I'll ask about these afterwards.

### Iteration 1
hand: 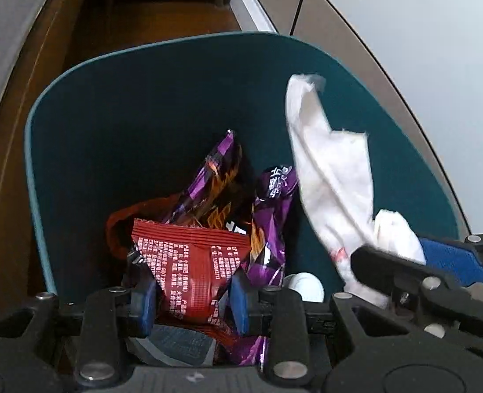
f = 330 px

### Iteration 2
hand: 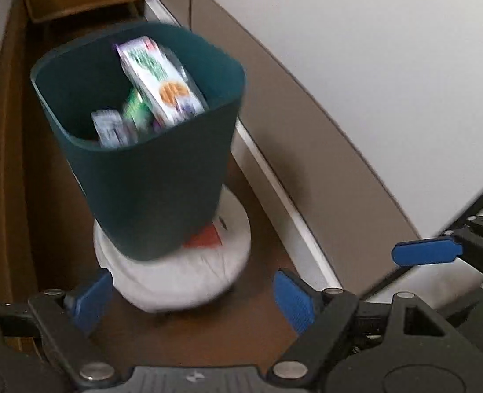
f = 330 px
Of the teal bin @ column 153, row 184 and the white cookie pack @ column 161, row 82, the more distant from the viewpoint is the white cookie pack.
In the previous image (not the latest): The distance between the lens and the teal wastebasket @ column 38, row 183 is fourteen centimetres.
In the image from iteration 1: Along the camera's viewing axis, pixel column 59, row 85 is seventeen centimetres out.
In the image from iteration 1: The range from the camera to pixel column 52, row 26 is fifty centimetres.
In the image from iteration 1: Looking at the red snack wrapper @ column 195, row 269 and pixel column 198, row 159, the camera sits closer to the red snack wrapper @ column 195, row 269.
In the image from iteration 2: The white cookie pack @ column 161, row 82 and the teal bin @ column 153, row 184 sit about fifteen centimetres from each other.
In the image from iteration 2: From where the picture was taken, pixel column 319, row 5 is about forty-two centimetres away.
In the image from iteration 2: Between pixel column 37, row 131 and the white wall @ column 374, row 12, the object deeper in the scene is pixel column 37, row 131.
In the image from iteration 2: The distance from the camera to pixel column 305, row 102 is fifty-four centimetres.
